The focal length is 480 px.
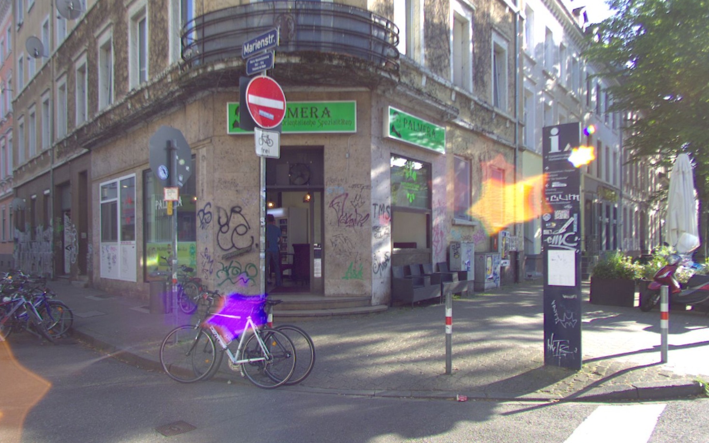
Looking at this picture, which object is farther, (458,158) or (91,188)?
(91,188)

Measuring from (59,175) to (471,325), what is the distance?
16.4 metres

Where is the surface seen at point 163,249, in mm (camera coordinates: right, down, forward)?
(-4510, 640, 10965)

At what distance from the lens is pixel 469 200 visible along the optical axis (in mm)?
13655

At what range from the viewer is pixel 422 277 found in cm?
1058

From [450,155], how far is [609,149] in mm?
20787

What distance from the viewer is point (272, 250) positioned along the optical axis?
10906 mm

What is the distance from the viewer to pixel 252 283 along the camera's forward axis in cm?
917

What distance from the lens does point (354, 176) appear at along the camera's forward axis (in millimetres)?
9430

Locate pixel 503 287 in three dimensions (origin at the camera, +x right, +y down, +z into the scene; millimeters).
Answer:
(4377, 1901, 14604)

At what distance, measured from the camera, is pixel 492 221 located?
1472cm

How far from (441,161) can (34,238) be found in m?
19.5

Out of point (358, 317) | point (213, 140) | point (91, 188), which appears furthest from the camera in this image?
point (91, 188)

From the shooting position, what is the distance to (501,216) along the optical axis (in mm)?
15583

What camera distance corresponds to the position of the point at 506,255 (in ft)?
48.0

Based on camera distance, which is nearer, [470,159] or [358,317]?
[358,317]

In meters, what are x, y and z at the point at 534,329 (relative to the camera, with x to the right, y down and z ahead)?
(2.93, 1.72, 8.10)

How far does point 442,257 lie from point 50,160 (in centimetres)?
1606

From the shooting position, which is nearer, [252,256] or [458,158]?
[252,256]

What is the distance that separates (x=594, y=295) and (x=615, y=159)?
20.5 metres

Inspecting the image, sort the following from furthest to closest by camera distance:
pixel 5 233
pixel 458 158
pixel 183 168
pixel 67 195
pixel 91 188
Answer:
pixel 5 233
pixel 67 195
pixel 91 188
pixel 458 158
pixel 183 168

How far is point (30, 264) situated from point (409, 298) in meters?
19.7

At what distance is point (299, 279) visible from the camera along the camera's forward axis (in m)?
13.9
